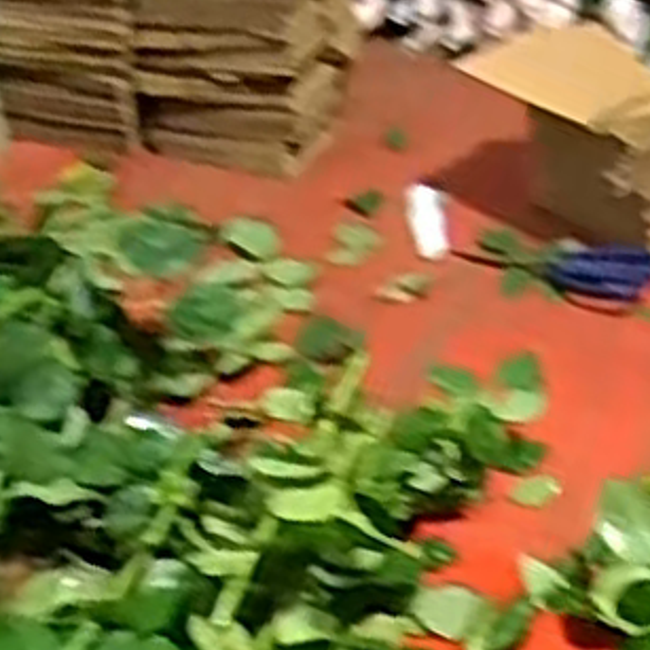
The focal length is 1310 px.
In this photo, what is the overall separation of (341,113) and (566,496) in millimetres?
587

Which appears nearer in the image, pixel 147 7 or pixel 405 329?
pixel 405 329

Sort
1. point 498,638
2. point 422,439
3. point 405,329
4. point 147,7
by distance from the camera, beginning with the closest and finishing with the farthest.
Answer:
point 498,638 < point 422,439 < point 405,329 < point 147,7

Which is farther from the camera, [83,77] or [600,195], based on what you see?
[83,77]

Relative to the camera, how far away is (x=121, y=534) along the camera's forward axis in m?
0.754

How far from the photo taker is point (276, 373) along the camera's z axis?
3.159 feet

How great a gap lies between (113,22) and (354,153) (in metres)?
0.245

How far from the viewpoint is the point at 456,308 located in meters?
1.020

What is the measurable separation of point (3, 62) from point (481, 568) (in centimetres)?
70.5

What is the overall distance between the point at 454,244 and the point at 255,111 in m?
0.238

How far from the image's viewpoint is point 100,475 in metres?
0.770

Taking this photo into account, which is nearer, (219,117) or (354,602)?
(354,602)

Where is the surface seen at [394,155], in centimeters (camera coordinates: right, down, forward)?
(6.6, -15.9, 123.0)

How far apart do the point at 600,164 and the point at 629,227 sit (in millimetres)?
76

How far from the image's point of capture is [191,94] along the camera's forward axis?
119.7 centimetres

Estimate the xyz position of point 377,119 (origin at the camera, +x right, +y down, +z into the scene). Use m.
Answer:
(0.053, -0.204, 1.303)

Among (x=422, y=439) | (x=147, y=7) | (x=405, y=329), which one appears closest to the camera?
(x=422, y=439)

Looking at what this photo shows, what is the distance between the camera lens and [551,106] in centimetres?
99.5

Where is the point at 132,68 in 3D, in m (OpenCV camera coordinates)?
(-0.174, -0.233, 1.201)

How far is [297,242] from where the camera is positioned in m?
1.128

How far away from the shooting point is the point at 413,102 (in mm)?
1345

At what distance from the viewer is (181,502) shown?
0.707 meters

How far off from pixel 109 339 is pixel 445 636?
0.288m
